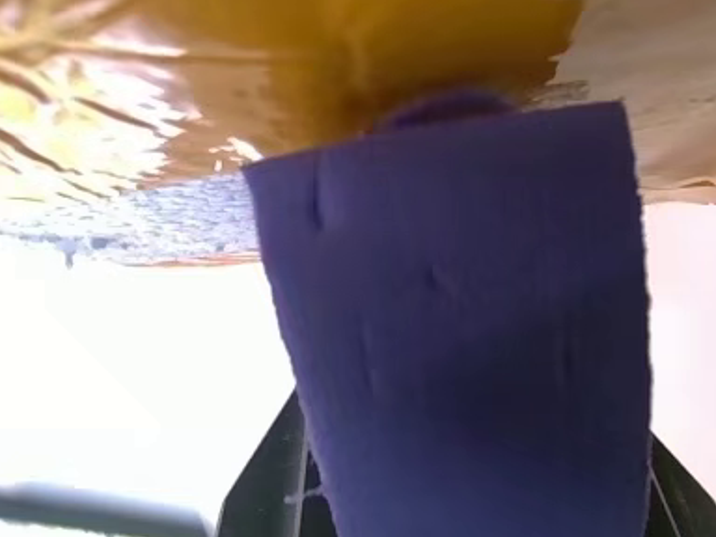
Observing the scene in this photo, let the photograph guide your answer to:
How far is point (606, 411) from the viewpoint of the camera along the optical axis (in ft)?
0.184

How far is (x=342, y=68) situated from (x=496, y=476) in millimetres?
34

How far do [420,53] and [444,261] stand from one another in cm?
1.6

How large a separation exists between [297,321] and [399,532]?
0.019 metres

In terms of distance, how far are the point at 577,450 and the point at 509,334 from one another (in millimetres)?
11

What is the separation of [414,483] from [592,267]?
0.022 meters

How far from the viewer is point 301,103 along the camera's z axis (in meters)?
0.063

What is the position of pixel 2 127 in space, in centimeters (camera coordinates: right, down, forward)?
(-3.6, -1.4, 7.6)

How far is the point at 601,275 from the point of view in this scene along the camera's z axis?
54 millimetres

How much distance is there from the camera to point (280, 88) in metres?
0.061

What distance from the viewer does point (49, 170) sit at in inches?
3.35

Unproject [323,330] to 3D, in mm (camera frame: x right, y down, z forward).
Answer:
(-3, 5, 55)

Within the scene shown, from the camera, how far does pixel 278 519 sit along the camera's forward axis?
6.4 centimetres

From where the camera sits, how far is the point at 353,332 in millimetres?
55

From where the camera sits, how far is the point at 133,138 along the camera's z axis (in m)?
0.075

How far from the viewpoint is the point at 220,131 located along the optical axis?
0.070 metres

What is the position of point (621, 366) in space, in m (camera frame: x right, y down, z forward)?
(0.020, 0.007, 0.055)

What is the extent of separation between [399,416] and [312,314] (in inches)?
0.41
